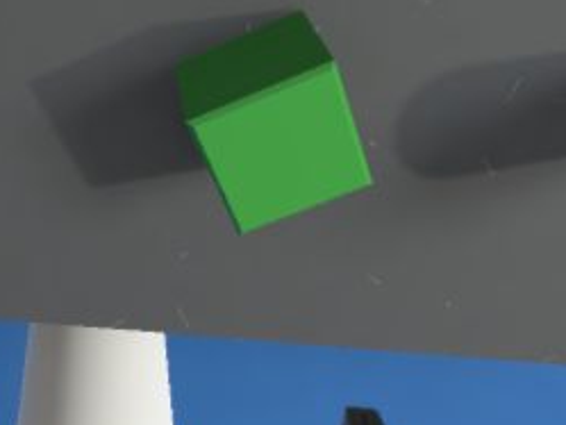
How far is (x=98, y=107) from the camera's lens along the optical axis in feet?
0.695

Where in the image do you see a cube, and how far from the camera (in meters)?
(271, 121), 0.183 meters

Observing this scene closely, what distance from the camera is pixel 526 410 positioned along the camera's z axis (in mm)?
810

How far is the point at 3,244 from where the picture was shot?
231 millimetres

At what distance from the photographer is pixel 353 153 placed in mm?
193

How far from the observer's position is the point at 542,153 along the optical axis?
254 mm

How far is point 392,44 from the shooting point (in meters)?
0.220

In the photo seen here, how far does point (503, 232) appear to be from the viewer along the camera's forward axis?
0.888 ft

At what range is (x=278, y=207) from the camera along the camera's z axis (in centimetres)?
19.8
